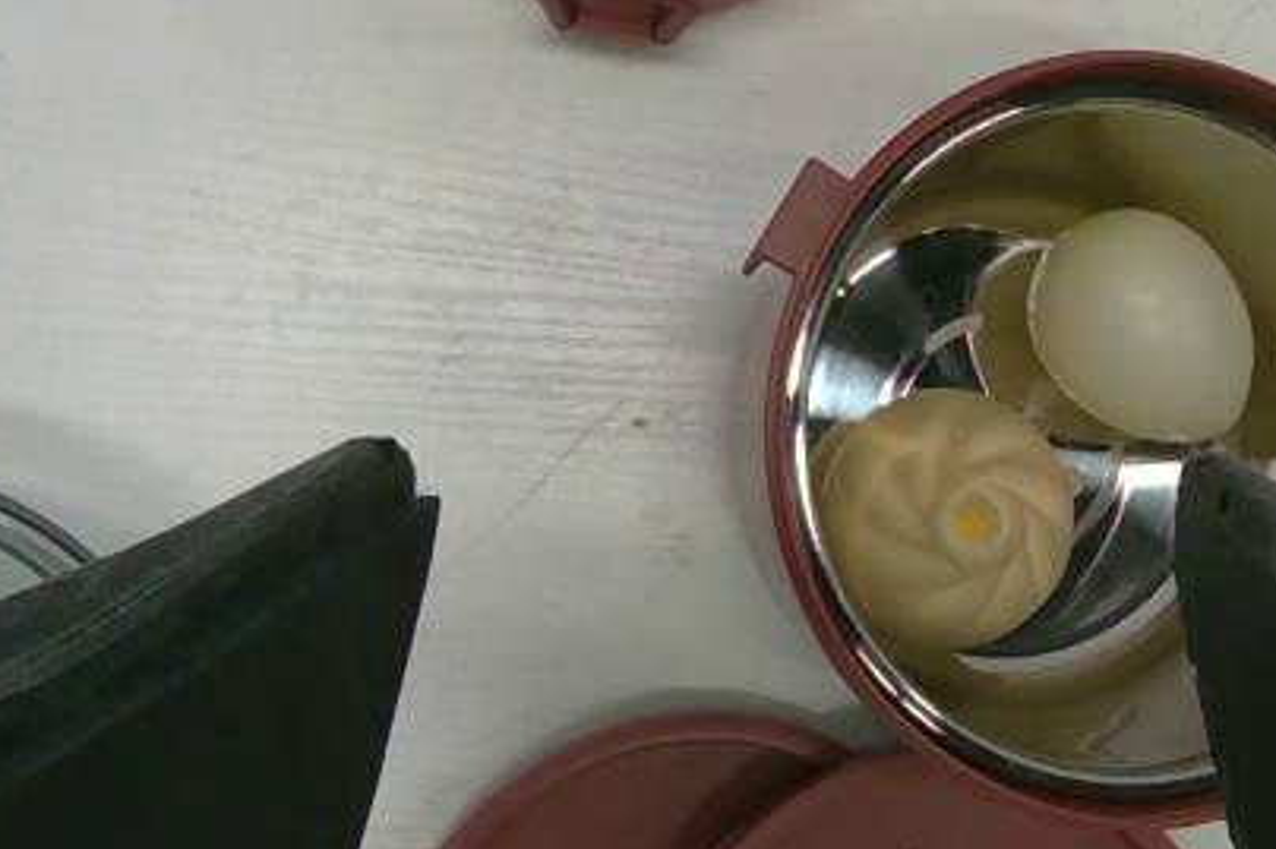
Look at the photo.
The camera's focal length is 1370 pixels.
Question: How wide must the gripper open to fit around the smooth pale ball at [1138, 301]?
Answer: 5.0 centimetres

